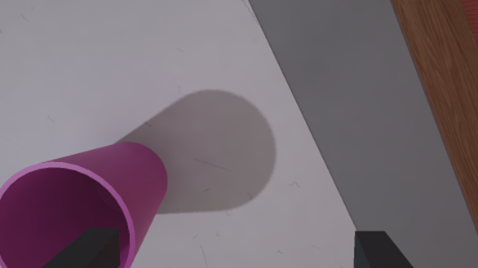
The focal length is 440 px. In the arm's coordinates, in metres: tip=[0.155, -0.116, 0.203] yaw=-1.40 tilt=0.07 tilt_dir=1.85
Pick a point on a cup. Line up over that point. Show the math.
Cup: at (77, 205)
Where the gripper would land: (279, 117)
Gap right in the picture ≈ -0.141 m
Gap up in the picture ≈ -0.060 m
Picture right, in the arm's axes = (cos(yaw), sin(yaw)) = (cos(-1.40), sin(-1.40)) = (0.170, -0.985)
Picture up, in the arm's axes = (-sin(yaw), cos(yaw)) = (0.985, 0.170)
Move = gap right * picture right + gap up * picture up = -0.141 * (0.170, -0.985) + (-0.060) * (0.985, 0.170) = (-0.083, 0.129) m
Goal = tip + move = (0.155, -0.116) + (-0.083, 0.129) = (0.072, 0.013) m
Length of the move = sqrt((-0.083)^2 + 0.129^2) = 0.153 m
Lined up to begin with (within 0.02 m)? 0.153 >= 0.02, so no
